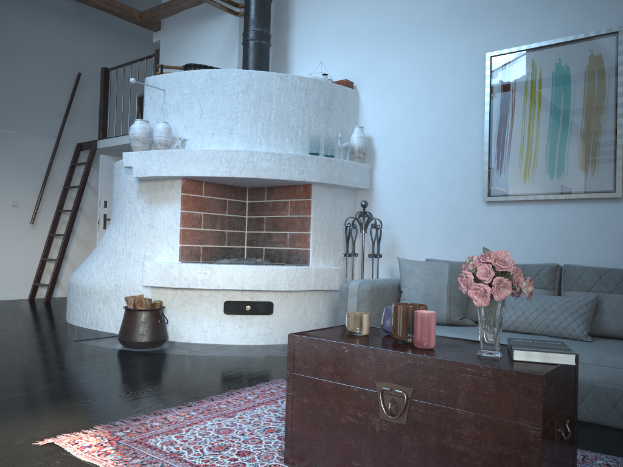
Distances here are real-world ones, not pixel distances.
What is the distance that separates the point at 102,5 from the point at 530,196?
5.10m

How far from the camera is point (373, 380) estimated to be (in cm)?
180

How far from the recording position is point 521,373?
1507mm

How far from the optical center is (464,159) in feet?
14.5

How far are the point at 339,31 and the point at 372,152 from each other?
50.6 inches

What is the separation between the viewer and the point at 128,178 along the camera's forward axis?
195 inches

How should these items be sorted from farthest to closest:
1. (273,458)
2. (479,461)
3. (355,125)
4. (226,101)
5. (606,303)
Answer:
(355,125)
(226,101)
(606,303)
(273,458)
(479,461)

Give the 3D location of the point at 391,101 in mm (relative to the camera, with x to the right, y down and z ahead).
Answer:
(722, -1194, 4870)

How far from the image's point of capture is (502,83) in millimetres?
4216

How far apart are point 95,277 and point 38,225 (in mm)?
3075

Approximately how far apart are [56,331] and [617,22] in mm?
5094

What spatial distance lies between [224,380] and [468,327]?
1551mm

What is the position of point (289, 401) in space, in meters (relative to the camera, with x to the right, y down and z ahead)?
(-0.08, 0.63, 2.02)

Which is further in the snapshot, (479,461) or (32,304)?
(32,304)

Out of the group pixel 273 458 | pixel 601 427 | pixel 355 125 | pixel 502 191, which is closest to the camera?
pixel 273 458

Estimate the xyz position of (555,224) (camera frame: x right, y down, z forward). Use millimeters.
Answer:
(1792, -69, 3969)

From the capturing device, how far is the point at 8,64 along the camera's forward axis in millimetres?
7150

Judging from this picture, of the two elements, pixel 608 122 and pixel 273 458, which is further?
pixel 608 122

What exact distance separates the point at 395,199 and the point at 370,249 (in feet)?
1.67

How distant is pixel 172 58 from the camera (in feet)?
21.6

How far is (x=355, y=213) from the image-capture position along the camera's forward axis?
5039mm

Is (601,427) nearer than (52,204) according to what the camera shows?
Yes

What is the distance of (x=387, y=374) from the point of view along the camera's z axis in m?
1.77
